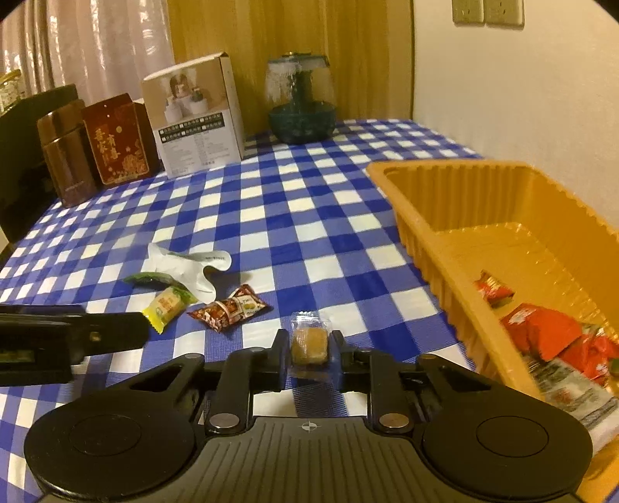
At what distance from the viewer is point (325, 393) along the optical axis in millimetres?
156

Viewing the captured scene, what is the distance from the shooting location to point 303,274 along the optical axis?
0.769ft

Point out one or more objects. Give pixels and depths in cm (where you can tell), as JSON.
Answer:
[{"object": "yellow candy", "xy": [165, 308], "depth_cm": 20.7}, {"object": "dark glass jar", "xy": [302, 105]}, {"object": "white carton", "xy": [194, 112], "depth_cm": 37.5}, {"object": "orange tray", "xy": [426, 248], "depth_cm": 14.9}, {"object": "brown tin", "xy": [66, 155]}, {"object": "red box", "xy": [120, 139], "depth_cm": 39.4}]

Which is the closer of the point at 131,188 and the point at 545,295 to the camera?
the point at 545,295

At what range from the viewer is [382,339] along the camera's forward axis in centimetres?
18.0

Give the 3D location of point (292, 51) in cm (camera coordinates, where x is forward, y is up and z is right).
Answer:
(45.6, 42.7, -3.0)

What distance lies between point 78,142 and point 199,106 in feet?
0.840

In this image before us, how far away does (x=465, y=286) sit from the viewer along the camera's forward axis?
0.400 feet

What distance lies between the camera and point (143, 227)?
323 mm

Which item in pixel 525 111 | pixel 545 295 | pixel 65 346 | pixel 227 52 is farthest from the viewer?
pixel 227 52

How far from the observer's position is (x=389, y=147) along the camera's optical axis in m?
0.448

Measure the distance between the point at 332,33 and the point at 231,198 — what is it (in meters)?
0.422

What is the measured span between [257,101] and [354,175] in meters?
0.298

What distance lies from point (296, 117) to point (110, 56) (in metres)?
1.252

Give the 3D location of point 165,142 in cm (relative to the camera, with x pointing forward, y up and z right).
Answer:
(39.7, 20.2, -23.0)

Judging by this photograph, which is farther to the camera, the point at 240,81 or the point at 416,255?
the point at 240,81

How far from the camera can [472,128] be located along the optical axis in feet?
1.396

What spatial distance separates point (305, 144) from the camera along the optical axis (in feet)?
1.567
